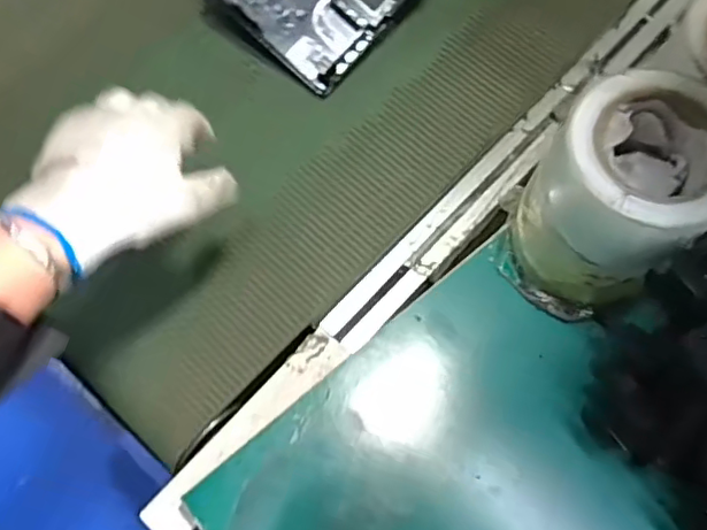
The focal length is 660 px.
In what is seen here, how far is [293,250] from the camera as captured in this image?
59.1cm

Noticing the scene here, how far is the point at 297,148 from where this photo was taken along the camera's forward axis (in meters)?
0.621

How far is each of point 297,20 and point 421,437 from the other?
39.3 cm

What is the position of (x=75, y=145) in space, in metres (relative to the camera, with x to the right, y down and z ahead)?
(-0.175, -0.074, 0.414)

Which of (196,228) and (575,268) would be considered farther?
(196,228)

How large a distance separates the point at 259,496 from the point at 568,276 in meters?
0.291

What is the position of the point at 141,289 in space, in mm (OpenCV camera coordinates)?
(-189, 22, 584)

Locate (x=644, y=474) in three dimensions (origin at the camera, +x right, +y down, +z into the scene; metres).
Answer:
(0.223, 0.162, 0.508)

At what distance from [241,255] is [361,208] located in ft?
0.381

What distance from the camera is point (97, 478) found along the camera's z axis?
3.230ft

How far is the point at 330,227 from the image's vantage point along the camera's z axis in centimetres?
59.7

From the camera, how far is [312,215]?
599 mm

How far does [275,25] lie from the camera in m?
0.626

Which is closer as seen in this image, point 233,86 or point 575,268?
point 575,268

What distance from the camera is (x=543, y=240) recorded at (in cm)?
50.8

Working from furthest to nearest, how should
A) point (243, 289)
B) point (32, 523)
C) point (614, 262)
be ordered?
point (32, 523) → point (243, 289) → point (614, 262)

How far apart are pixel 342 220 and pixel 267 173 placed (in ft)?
0.266

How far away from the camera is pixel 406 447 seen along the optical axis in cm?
51.1

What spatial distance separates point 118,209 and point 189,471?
243mm

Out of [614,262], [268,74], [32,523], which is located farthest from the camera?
[32,523]

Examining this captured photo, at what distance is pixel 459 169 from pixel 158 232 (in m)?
0.299

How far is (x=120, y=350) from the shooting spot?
1.895ft

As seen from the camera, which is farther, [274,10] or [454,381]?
[274,10]
